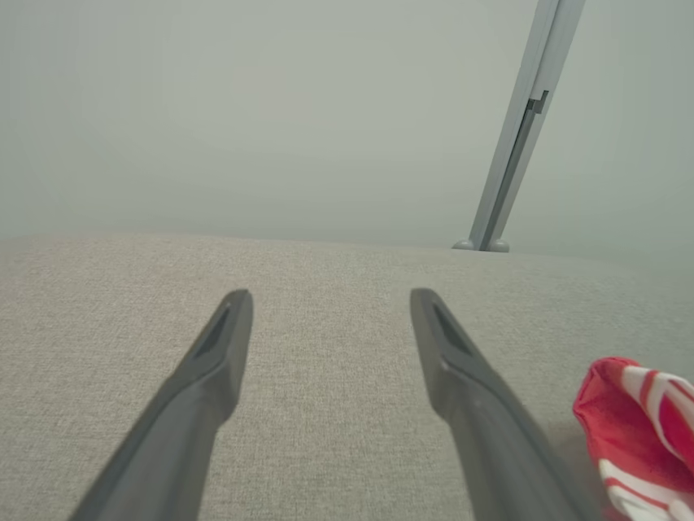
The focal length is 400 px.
Input: Estimate how far from the lens the grey post near (519, 124) is. [millimetres]
Output: 660 mm.
Input: From the camera, how far is the surface at (2, 274) in millimetres?
Output: 321 mm.
Input: How far is the surface at (142, 10) from me, looking through this camera in millimetres?
Output: 538 mm.
Input: Tell me the distance from the camera to the surface at (76, 297). [millimetres]
Output: 296 mm.
Input: Which is the closer of the two, the surface at (211, 189) or the surface at (147, 244)?
Output: The surface at (147, 244).
Input: How far from the camera would you say the surface at (453, 100) is in millimetres?
Output: 628 mm.
Input: Camera distance of the surface at (536, 183) in millimetres?
Output: 716 mm.
